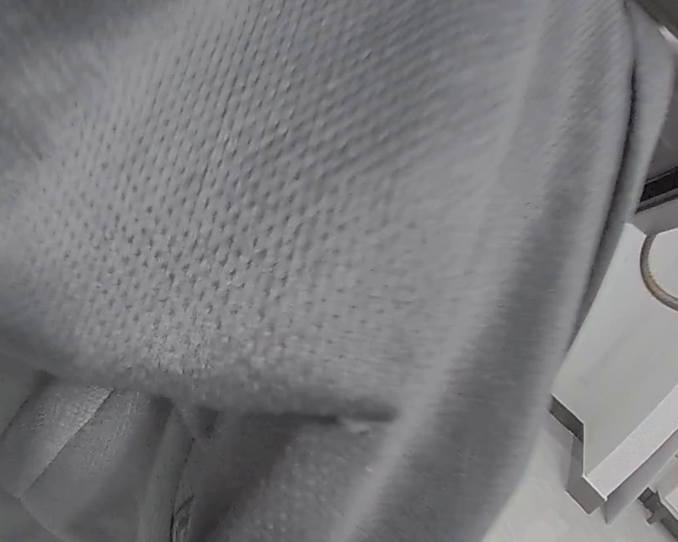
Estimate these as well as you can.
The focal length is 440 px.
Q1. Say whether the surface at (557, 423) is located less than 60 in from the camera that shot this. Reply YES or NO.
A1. NO.

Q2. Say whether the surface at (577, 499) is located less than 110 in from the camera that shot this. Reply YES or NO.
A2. YES.

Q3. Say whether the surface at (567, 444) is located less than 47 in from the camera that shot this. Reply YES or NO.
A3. NO.

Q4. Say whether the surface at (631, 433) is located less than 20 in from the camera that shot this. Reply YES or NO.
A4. NO.

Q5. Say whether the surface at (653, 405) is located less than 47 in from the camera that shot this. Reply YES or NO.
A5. NO.

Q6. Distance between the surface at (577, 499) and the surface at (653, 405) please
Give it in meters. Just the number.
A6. 0.485

